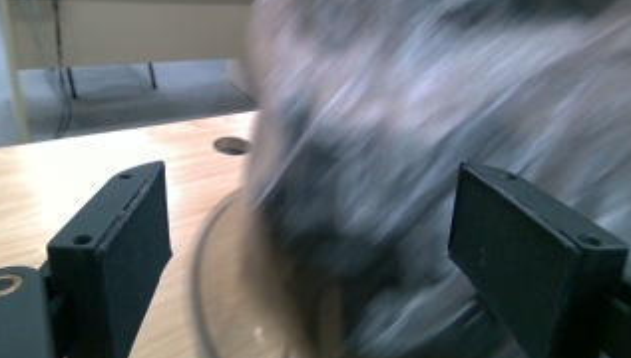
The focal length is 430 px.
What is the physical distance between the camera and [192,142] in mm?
545

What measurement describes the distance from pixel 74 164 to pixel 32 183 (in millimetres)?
52

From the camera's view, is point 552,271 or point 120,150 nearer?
point 552,271

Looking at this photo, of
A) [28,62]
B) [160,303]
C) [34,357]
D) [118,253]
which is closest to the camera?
[34,357]

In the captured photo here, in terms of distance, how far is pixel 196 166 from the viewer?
49.9cm

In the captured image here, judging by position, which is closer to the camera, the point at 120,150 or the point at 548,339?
the point at 548,339

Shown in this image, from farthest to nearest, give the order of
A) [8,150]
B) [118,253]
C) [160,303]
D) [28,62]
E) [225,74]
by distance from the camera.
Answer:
[225,74] > [28,62] > [8,150] > [160,303] > [118,253]

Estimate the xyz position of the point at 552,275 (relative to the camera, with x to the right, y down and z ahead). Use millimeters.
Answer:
(37, 15, 73)

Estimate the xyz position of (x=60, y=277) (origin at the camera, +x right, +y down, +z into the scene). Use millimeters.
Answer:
(-39, 15, 62)

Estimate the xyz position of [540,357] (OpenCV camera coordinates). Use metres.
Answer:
(0.037, 0.029, 0.076)

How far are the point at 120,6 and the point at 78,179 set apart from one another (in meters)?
1.316

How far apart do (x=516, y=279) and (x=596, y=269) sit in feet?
0.048

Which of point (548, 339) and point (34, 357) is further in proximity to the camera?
point (548, 339)

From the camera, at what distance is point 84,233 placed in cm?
6.5

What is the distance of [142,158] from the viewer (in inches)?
19.33

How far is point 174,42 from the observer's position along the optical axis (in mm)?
1708

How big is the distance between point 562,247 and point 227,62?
2792mm

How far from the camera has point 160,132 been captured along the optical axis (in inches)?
21.66

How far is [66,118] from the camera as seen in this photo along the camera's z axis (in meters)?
1.839

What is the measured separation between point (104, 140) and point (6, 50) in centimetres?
122.0

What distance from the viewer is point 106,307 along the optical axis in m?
0.065

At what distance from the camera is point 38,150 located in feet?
1.524
